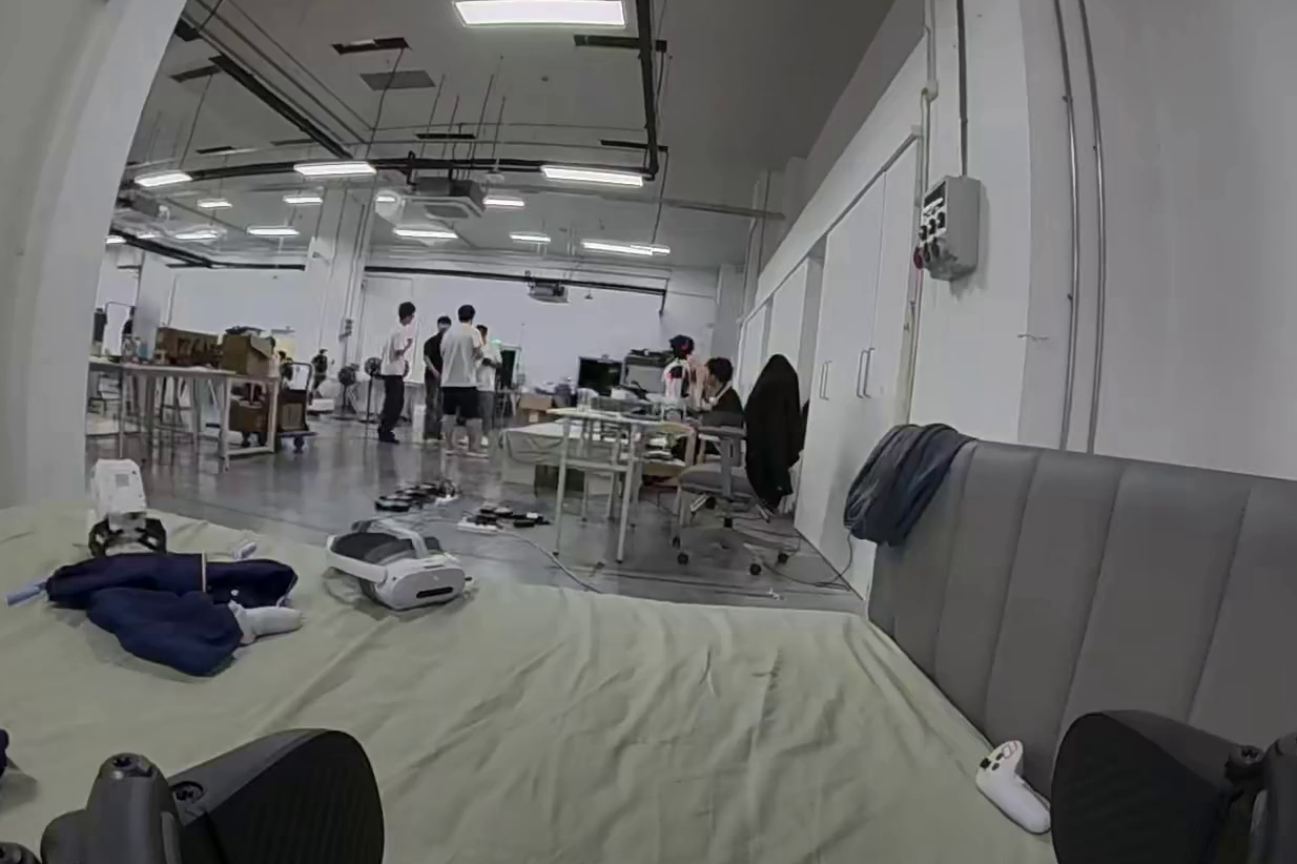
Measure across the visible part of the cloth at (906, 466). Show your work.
Physical span ≈ 23.8 cm
Endpoints: (860, 538), (935, 424)
Span in pixels = √((935 - 860)² + (538 - 424)²) = 136 px
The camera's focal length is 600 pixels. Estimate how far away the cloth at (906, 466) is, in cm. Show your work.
Distance = focal length · physical span / span in pixels = 600 · 23.8 / 136 = 105.0 cm
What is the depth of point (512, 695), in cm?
66.8
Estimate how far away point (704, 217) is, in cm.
633.1
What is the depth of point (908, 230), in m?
2.832
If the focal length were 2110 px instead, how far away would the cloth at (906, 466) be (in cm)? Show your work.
Distance = focal length · physical span / span in pixels = 2110 · 23.8 / 136 = 369.2 cm
